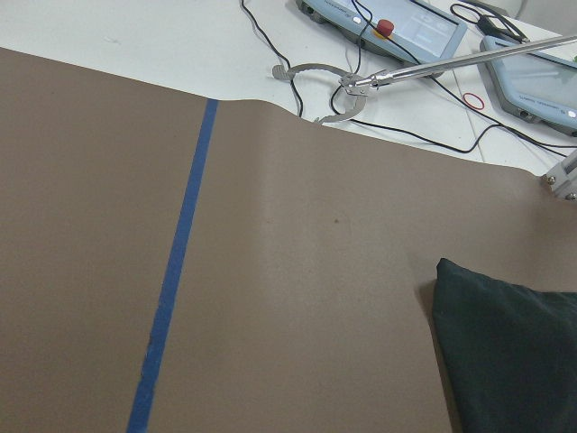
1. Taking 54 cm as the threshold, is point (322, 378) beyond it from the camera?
No.
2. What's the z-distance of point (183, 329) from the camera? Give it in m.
Around 0.265 m.
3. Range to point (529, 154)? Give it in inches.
Around 27.1 in.
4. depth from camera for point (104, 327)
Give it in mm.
Around 254 mm.
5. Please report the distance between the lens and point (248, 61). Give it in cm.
Around 62.7 cm.
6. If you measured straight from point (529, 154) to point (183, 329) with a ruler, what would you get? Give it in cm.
Around 65.2 cm.
